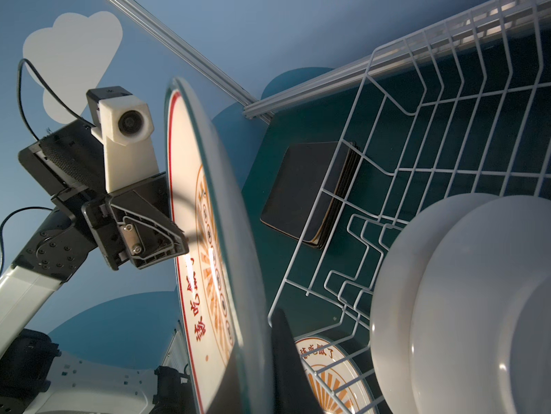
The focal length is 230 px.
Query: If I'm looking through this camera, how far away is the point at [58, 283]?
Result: 27.6 centimeters.
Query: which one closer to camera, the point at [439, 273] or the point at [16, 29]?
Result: The point at [439, 273].
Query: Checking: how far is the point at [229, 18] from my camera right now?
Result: 51.4 centimeters.
